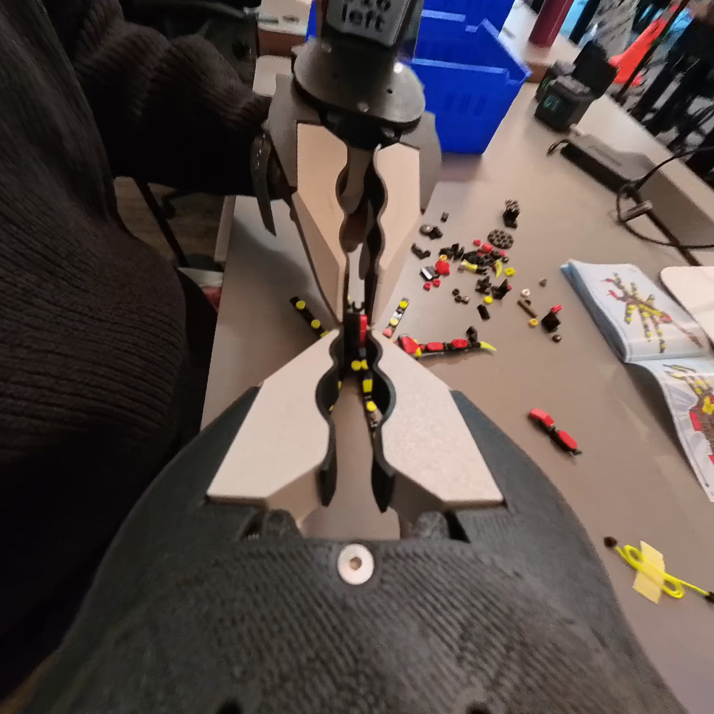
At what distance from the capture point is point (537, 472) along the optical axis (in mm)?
69

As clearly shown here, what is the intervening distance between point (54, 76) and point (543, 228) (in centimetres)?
48.3

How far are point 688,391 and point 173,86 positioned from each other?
0.51 metres

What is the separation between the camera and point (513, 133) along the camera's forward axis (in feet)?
1.75

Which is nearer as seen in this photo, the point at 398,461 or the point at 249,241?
the point at 398,461

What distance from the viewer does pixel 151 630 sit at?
0.140ft

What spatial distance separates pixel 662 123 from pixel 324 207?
2.86m

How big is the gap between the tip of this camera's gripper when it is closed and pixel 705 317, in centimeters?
44.2

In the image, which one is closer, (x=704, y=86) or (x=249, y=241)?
(x=249, y=241)

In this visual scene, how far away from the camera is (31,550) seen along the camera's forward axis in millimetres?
154

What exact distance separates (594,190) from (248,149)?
0.51 m

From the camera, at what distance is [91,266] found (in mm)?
176

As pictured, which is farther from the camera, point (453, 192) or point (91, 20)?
point (453, 192)

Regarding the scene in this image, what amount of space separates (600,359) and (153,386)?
1.275ft

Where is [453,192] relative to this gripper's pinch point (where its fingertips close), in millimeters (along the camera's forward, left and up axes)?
(268, -135, 217)

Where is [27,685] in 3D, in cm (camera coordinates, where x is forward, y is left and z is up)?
(19.0, 20.9, -20.8)

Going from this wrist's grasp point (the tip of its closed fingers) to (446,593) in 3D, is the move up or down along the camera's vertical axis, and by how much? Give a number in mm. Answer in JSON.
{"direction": "down", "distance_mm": 51}

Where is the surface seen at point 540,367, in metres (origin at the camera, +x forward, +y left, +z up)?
(0.287, -0.176, -0.010)

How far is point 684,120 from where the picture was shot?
1.87 meters

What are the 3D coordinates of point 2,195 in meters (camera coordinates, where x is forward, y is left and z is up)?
(0.137, 0.162, 0.074)

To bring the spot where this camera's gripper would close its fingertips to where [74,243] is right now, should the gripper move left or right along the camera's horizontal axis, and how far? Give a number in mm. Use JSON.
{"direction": "left", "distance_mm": 159}

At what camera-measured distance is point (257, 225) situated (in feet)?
1.12

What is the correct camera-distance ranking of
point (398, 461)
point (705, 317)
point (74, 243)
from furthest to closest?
point (705, 317), point (74, 243), point (398, 461)

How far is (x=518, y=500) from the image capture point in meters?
0.06

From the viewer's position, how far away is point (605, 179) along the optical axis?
472 mm

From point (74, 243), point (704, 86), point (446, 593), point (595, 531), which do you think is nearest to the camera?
point (446, 593)

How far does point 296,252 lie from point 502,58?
0.45m
